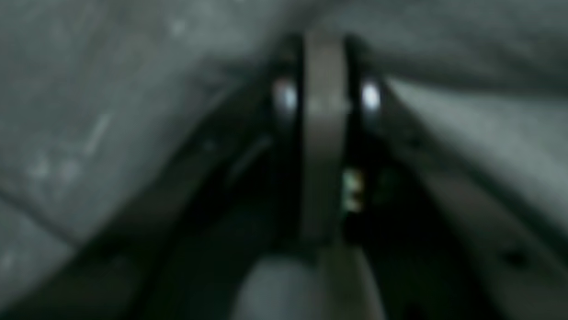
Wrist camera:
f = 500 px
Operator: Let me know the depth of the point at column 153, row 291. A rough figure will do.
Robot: 6 cm.
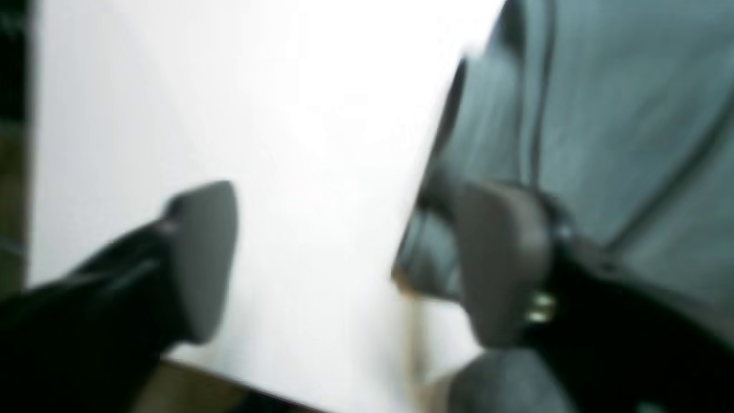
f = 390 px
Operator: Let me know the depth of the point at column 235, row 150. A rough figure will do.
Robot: 18 cm.
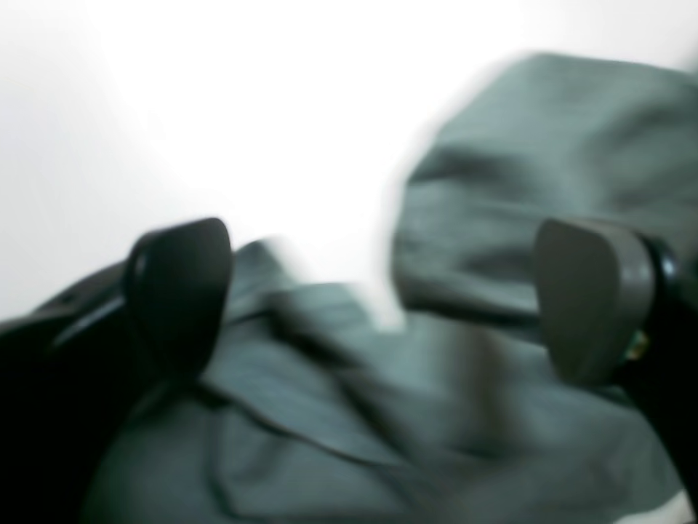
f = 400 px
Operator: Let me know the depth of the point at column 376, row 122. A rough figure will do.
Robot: 18 cm.
